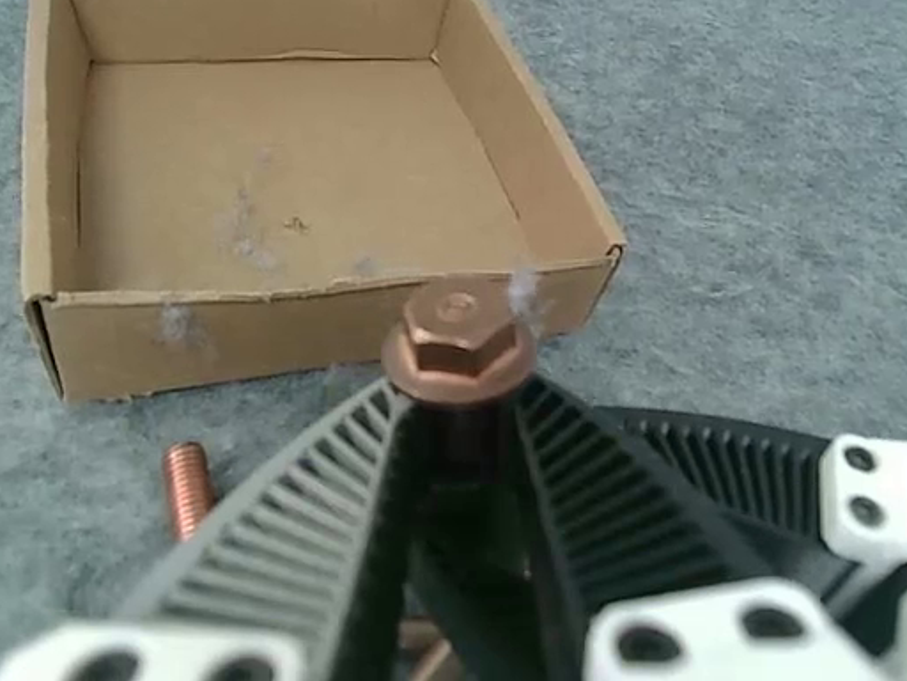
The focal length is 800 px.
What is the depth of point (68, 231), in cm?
20.7
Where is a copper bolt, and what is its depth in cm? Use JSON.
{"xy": [185, 461], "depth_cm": 17.5}
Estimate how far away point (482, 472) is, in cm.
12.2
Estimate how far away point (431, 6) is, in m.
0.316
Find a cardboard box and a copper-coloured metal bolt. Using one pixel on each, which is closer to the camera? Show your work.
Cardboard box: at (266, 149), depth ≈ 26.9 cm
Copper-coloured metal bolt: at (459, 350), depth ≈ 11.0 cm
Compare the depths: 11.0 < 26.9
Answer: copper-coloured metal bolt
